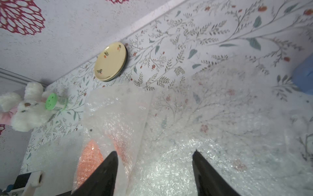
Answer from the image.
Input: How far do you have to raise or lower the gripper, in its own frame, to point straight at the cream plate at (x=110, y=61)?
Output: 1.1 cm up relative to the gripper axis.
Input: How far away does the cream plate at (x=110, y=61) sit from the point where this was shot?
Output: 42.7 cm or so.
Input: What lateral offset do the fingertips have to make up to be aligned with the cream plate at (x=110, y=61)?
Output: 17.9 cm left, roughly.
